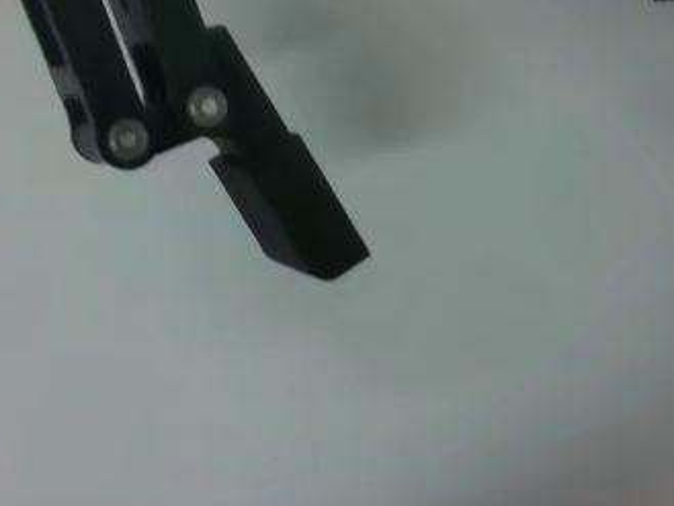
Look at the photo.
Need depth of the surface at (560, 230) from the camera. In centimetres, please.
20.6 centimetres.
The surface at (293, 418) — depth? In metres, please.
0.200 metres.
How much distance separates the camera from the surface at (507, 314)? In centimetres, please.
20.2 centimetres.
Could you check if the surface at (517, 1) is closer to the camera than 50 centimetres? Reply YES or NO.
YES.
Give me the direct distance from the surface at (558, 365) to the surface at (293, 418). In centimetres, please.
4.3 centimetres.
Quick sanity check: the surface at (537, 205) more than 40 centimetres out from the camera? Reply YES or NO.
NO.
